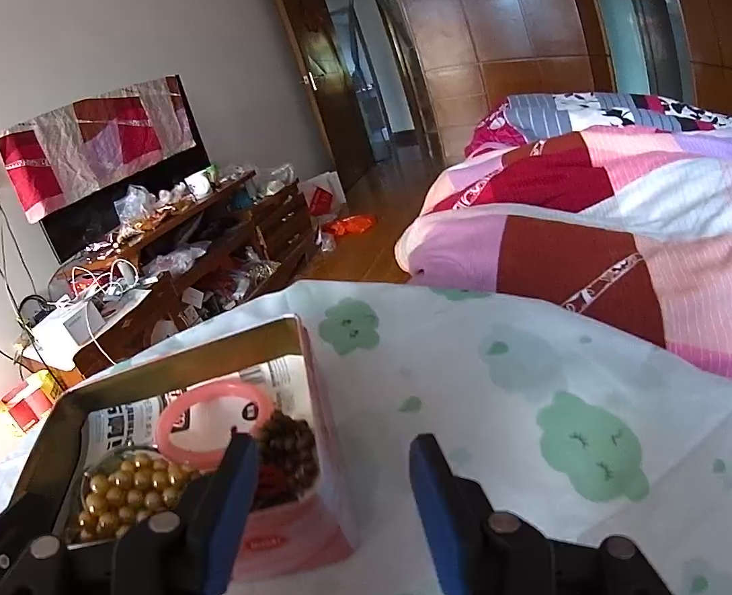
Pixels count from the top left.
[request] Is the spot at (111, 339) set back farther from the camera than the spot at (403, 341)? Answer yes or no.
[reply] yes
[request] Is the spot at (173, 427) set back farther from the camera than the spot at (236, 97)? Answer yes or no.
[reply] no
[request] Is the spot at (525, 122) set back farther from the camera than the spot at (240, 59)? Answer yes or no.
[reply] no
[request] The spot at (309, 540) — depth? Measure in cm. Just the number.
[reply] 13.9
